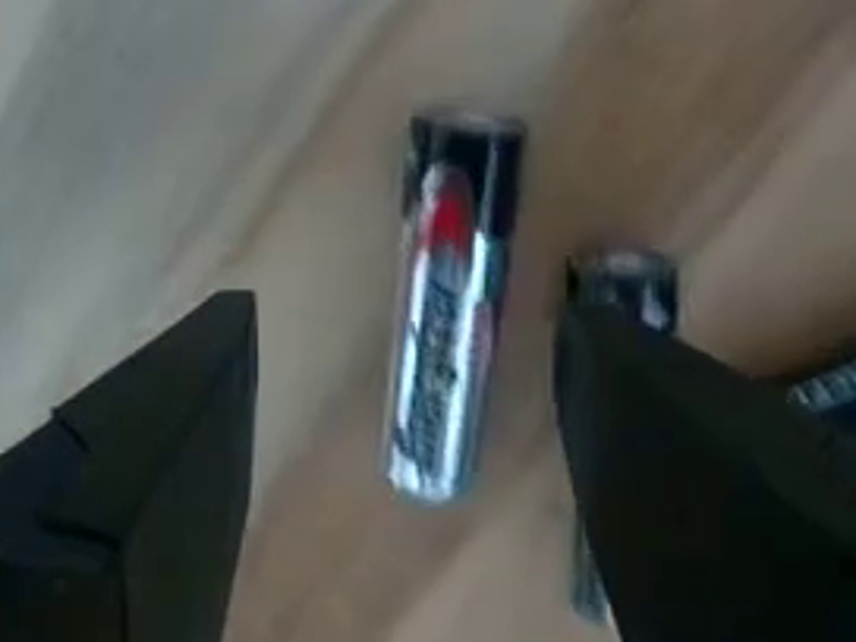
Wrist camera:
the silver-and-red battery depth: 13 cm
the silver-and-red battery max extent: 5 cm
